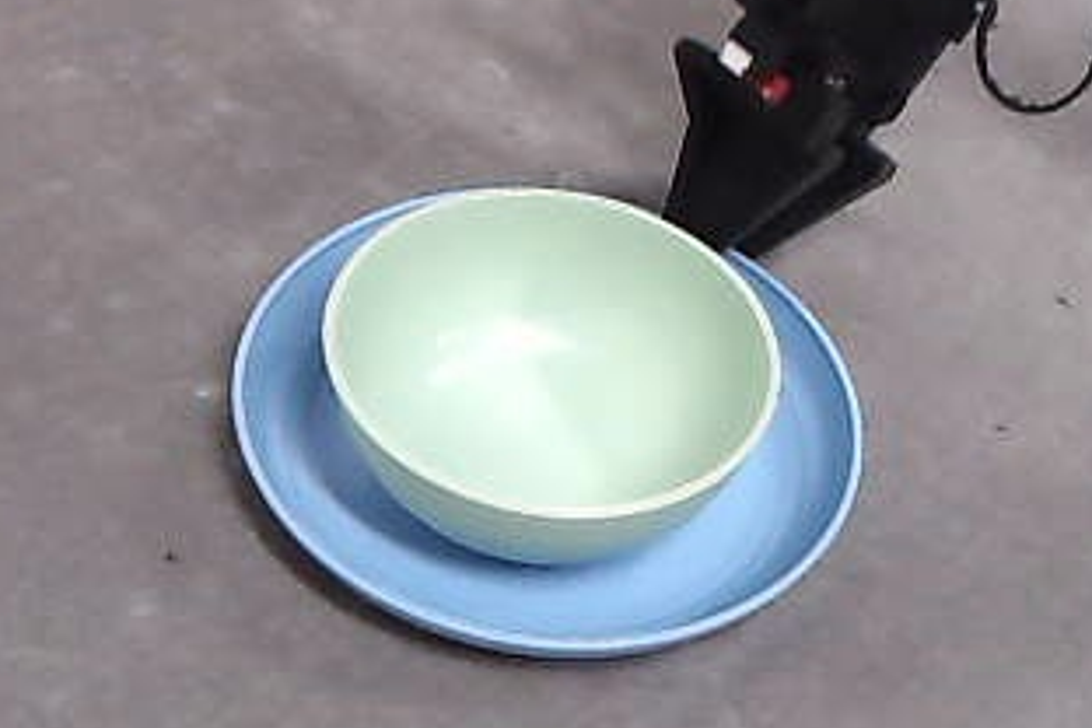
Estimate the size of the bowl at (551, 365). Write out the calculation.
True size ≈ 13.3 cm
Opposite edges: (399, 217), (694, 512)
Apparent size = √((694 − 399)² + (512 − 217)²) = 417 px
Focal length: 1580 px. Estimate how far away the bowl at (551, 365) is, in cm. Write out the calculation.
Depth = focal length × true size / apparent size = 1580 × 13.3 / 417 = 50.4 cm
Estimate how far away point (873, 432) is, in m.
0.557
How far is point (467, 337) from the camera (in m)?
0.520
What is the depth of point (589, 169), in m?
0.625
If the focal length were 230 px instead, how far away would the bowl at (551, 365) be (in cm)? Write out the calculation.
Depth = focal length × true size / apparent size = 230 × 13.3 / 417 = 7.3 cm
